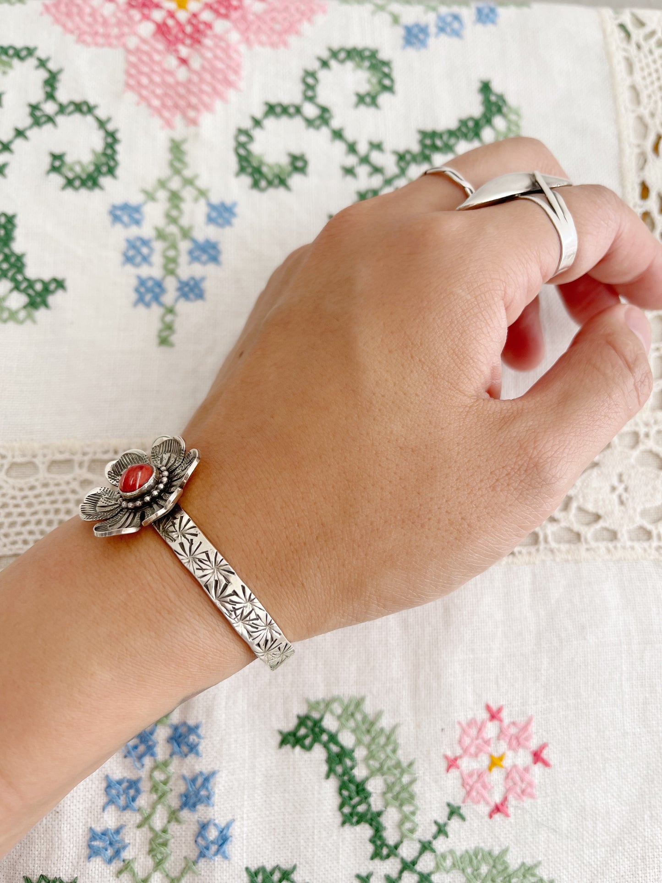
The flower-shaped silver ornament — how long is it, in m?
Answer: 0.026 metres
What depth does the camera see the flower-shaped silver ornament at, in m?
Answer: 0.178 metres
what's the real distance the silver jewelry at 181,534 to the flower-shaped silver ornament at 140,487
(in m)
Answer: 0.013 metres
